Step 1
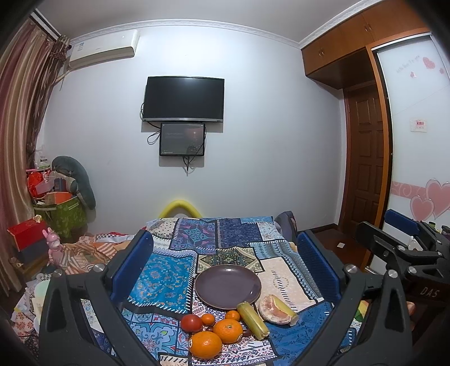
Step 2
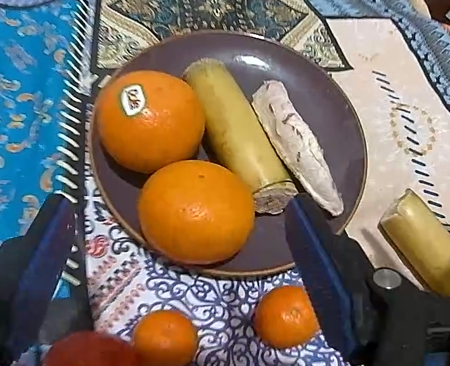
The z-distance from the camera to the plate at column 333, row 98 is 29 cm.
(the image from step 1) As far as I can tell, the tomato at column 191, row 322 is 28 cm from the camera.
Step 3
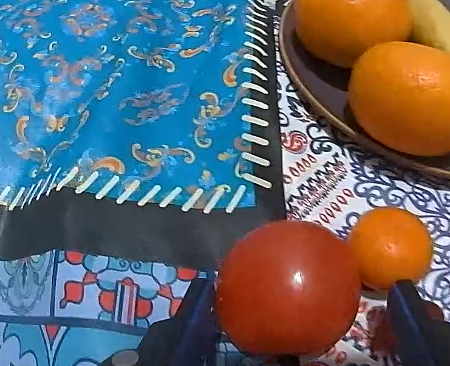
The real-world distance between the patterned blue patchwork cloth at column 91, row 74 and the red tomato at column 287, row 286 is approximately 17 cm.
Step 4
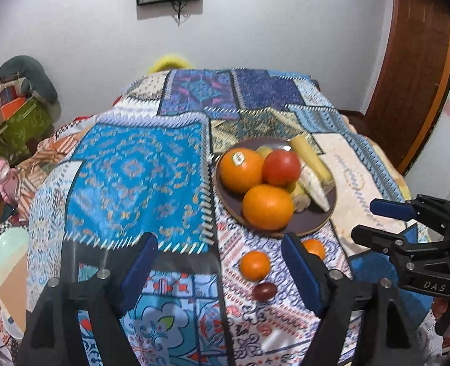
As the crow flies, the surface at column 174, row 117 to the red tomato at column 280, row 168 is 28 cm.
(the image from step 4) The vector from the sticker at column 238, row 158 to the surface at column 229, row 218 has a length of 8 cm.
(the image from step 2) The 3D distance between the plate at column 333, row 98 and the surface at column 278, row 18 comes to 13 cm.
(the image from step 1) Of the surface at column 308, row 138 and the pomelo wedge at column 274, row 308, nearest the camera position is the pomelo wedge at column 274, row 308.
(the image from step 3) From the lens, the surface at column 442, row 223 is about 15 cm away.
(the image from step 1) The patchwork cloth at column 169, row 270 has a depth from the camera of 49 cm.
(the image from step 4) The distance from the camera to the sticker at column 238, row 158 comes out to 24 cm.
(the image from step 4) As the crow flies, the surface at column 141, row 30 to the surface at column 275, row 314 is 139 cm.
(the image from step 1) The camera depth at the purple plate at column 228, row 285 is 45 cm.
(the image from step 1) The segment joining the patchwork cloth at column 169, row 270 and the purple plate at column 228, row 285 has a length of 20 cm.
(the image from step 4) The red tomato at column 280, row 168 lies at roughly 22 cm from the camera.
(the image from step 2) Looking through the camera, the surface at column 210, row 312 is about 22 cm away.
